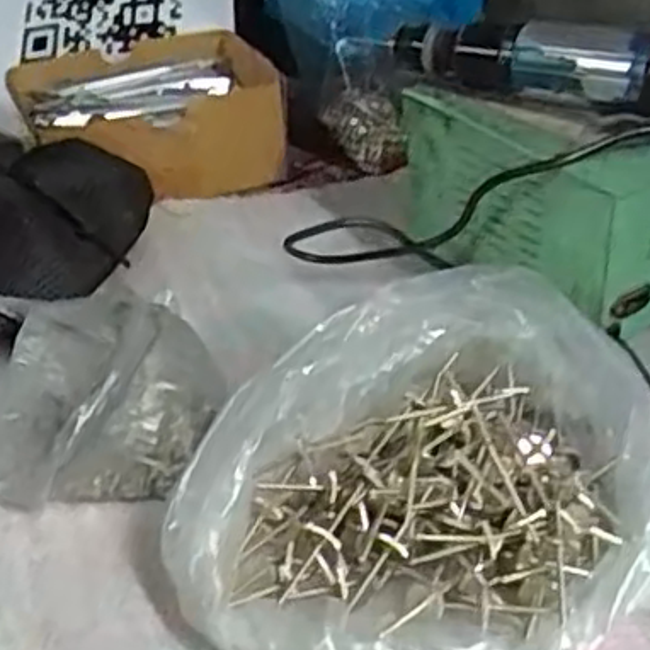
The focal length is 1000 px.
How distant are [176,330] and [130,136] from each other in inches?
7.27

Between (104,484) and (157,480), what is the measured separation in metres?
0.02

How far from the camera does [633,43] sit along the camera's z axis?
488 mm

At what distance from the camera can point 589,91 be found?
0.51 meters

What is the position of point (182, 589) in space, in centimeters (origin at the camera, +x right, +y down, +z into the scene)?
(-5.3, 9.9, 37.9)

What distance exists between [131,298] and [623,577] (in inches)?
10.60

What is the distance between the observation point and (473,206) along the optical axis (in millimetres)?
534

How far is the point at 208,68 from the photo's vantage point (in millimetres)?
728

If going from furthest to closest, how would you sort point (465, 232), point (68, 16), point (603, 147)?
point (68, 16), point (465, 232), point (603, 147)

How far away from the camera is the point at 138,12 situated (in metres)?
0.75

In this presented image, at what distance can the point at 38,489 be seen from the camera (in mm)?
430

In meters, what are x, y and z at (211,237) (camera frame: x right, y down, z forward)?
(-0.067, -0.052, 0.604)

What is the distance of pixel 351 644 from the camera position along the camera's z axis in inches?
13.44

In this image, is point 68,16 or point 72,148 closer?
point 72,148

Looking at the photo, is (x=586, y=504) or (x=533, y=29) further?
(x=533, y=29)

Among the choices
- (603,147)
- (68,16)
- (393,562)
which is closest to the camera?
(393,562)

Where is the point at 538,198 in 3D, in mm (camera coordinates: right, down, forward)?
(107, -63, 498)

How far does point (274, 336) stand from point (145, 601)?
0.19 meters

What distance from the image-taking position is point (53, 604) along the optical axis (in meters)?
0.40

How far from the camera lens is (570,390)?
1.472 ft

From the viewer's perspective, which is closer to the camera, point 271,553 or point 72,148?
point 271,553

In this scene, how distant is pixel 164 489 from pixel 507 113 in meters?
0.27

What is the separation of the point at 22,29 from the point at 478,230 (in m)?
0.43
